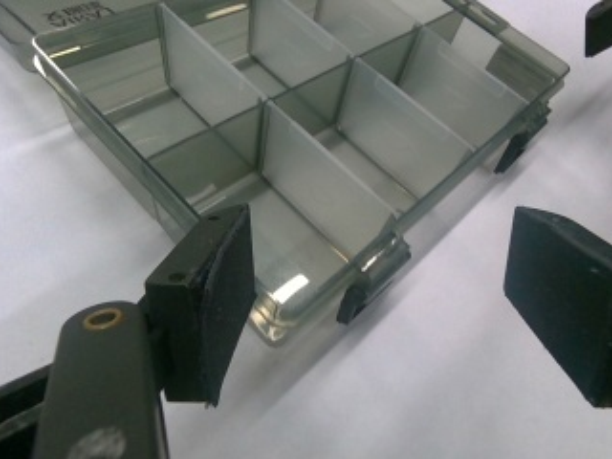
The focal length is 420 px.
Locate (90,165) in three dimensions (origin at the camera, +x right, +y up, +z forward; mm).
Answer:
(-85, 26, 172)

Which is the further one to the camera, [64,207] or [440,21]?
[440,21]

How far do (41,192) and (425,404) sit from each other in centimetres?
16.1

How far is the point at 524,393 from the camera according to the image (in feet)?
0.492

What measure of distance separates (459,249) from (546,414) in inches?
2.82

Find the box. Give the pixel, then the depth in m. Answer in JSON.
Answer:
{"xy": [316, 144], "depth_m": 0.142}

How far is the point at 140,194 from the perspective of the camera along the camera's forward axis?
15.4 centimetres

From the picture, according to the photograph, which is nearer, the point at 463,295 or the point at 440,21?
the point at 463,295

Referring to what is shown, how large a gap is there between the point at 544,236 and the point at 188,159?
0.110 meters

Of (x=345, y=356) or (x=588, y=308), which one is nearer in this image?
(x=588, y=308)

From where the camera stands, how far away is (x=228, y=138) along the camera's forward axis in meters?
0.150

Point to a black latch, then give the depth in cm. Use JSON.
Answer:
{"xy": [368, 287], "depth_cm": 12.9}

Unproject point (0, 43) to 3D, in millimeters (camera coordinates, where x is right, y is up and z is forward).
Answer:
(-130, 80, 188)

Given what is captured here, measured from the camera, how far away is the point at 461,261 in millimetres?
177

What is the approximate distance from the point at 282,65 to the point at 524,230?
0.537 feet

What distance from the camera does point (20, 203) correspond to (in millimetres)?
159

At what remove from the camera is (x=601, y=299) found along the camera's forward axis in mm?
57

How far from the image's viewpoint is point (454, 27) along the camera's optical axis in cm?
22.0

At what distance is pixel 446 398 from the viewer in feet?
0.474
